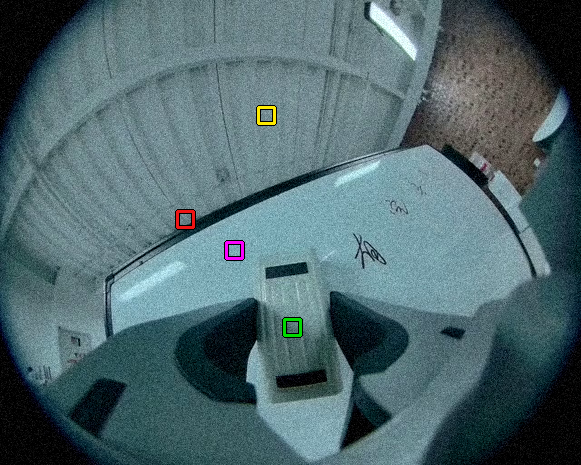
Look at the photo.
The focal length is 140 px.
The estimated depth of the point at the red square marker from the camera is 133.0 centimeters.
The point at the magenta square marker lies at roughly 14.4 centimeters from the camera.
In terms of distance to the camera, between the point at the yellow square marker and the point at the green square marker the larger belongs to the point at the yellow square marker.
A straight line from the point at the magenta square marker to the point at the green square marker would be 10.1 centimeters long.
